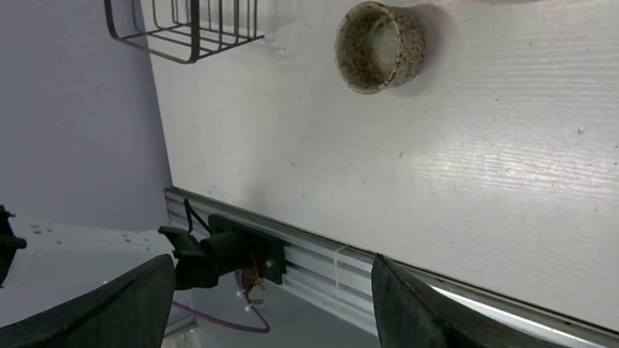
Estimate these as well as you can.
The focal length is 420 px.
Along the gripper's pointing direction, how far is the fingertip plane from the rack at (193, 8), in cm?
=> 33.2 cm
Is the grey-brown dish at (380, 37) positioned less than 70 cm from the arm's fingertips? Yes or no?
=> yes
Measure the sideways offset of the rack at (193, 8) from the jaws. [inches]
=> left by 3.4 in
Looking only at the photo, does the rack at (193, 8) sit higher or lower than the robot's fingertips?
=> higher
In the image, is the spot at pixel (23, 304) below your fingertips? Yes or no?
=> yes
